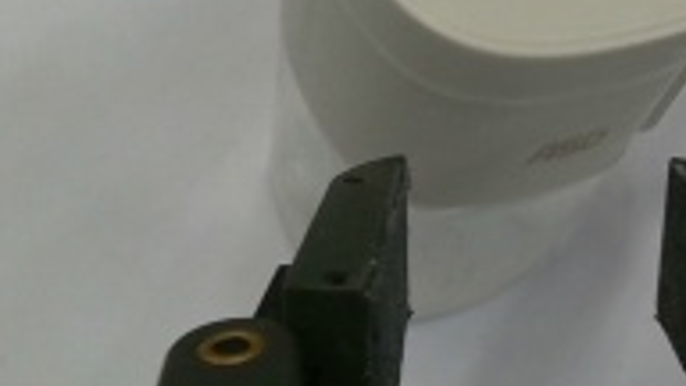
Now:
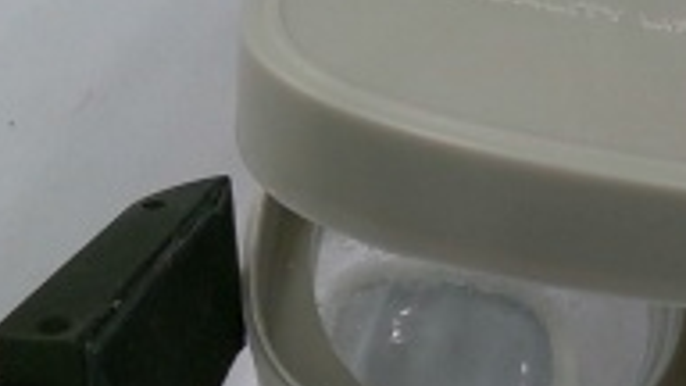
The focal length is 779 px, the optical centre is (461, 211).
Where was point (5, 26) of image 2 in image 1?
out of view
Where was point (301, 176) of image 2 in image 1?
moved
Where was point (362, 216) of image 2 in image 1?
moved
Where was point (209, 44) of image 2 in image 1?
out of view
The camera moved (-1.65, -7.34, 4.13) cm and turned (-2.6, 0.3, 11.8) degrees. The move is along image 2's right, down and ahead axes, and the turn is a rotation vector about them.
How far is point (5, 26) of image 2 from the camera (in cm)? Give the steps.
Match in image 1: out of view, so can't triangulate
Depth: about 23.4 cm
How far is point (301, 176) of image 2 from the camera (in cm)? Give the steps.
Match in image 1: it moved, so can't triangulate
Depth: about 6.9 cm
